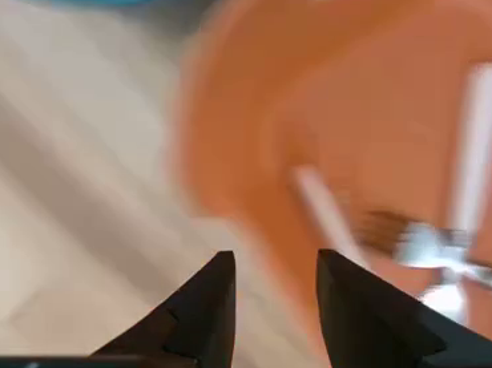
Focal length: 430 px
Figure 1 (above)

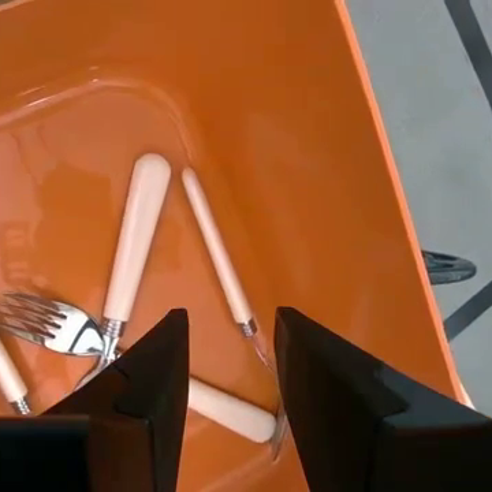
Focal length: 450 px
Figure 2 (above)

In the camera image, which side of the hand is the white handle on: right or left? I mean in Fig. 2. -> Left.
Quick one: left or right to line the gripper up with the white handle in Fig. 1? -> Right.
